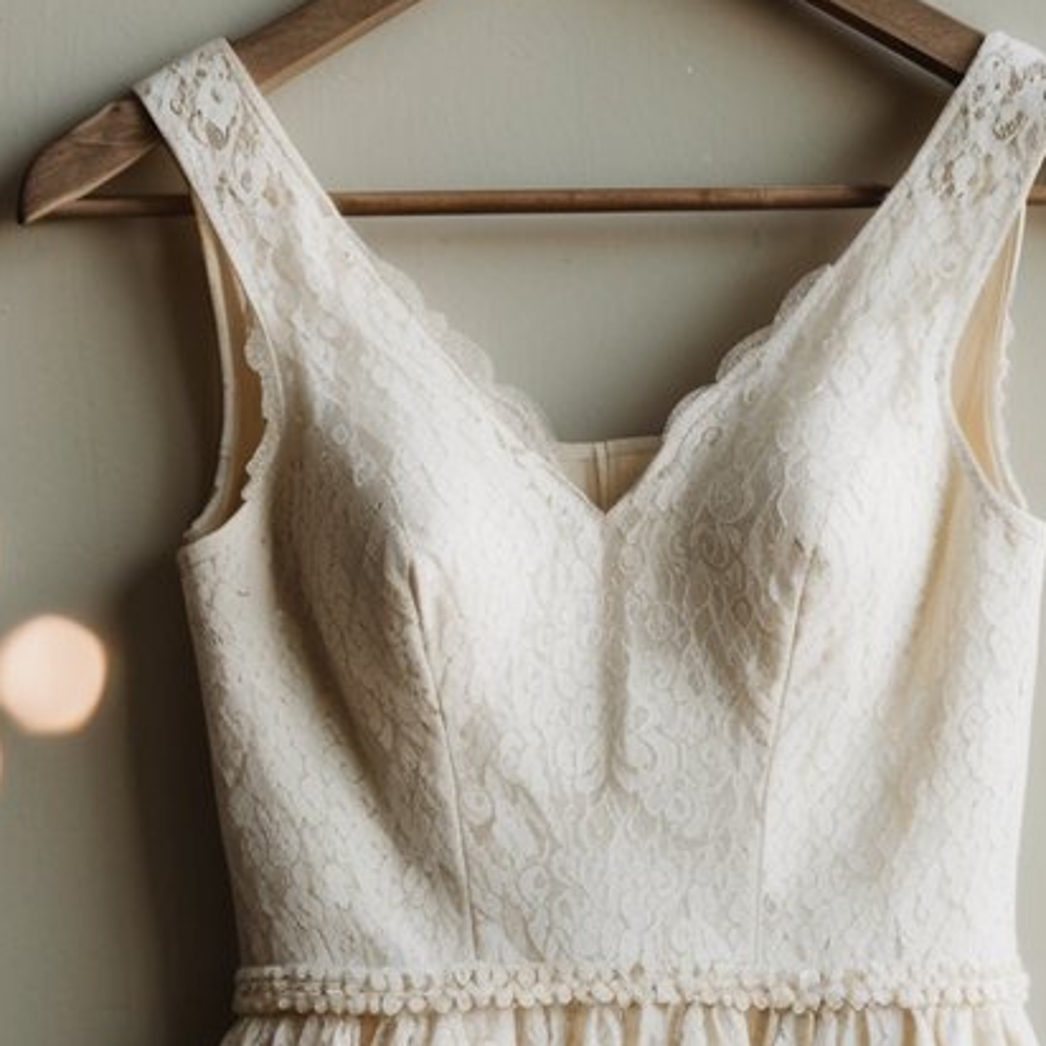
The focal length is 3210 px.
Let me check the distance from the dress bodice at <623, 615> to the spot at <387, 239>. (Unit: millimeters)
183 mm

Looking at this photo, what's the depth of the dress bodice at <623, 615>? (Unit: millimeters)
1185 mm

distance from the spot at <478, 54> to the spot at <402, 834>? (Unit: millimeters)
310 mm

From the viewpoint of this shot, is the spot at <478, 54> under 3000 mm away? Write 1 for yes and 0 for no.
1

